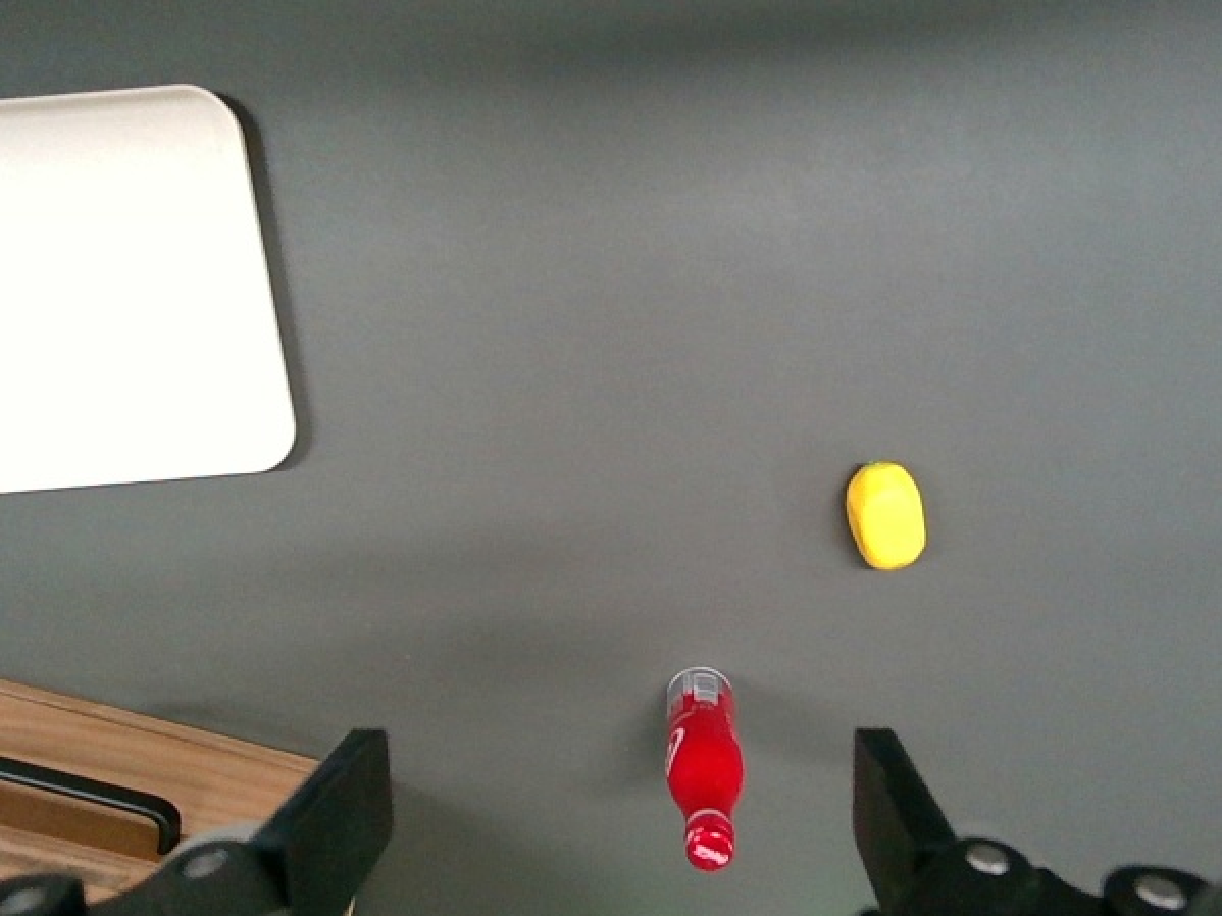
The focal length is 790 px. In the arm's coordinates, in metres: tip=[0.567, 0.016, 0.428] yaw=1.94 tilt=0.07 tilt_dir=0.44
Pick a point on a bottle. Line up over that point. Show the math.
Bottle: at (700, 772)
Where the gripper would land: (648, 432)
Offset right in the picture ≈ 0.030 m
Offset up in the picture ≈ -0.199 m
Picture right, in the arm's axes = (cos(yaw), sin(yaw)) = (cos(1.94), sin(1.94)) = (-0.361, 0.933)
Picture up, in the arm's axes = (-sin(yaw), cos(yaw)) = (-0.933, -0.361)
Move = offset right * picture right + offset up * picture up = 0.030 * (-0.361, 0.933) + (-0.199) * (-0.933, -0.361) = (0.175, 0.100) m
New position = tip + move = (0.567, 0.016) + (0.175, 0.100) = (0.742, 0.116) m
Length of the move = sqrt(0.175^2 + 0.100^2) = 0.202 m
Lined up to begin with (within 0.02 m)? 0.202 >= 0.02, so no
